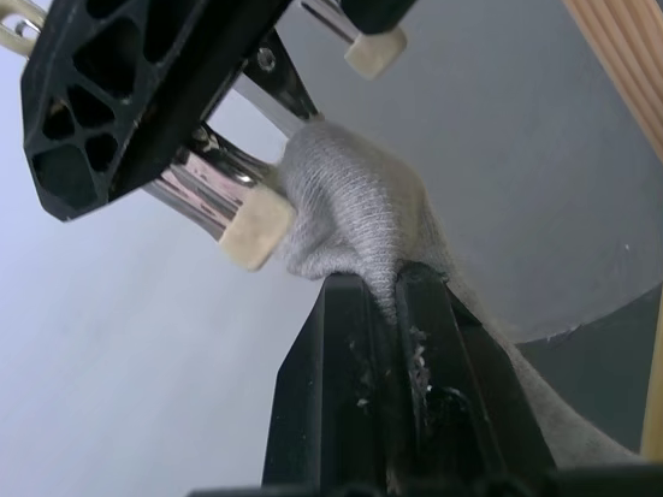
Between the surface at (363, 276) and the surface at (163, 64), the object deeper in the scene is the surface at (363, 276).
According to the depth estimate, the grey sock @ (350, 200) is 0.096 m from the camera.
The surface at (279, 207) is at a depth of 0.100 m.
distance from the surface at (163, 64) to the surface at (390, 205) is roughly 0.048 m
